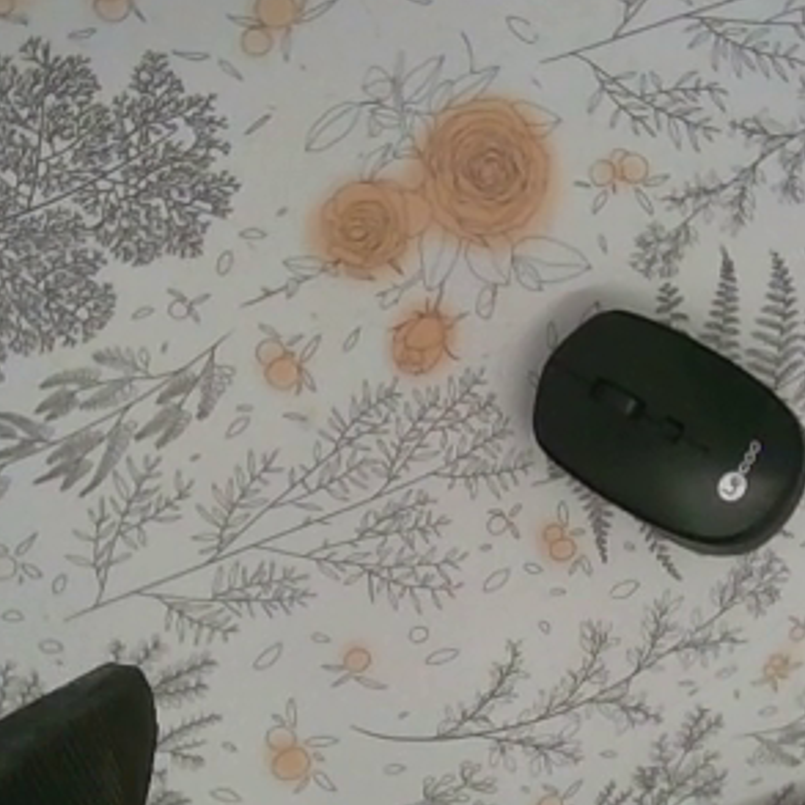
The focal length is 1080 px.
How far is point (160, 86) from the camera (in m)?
0.32
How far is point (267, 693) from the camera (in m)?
0.36
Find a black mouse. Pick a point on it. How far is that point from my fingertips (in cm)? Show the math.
Where the fingertips would meet: pixel (478, 693), depth ~ 14.9 cm
Black mouse: pixel (655, 418), depth ~ 33.5 cm
Forward = object depth - fingertip depth = 33.5 - 14.9 = 18.6 cm
Right of the fingertips ~ 5.6 cm
Down from the fingertips ~ -6.2 cm
Total distance = sqrt(forward**2 + right**2 + down**2) = sqrt(18.6**2 + 5.6**2 + (-6.2)**2) = 20.4 cm
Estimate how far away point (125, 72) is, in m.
0.32
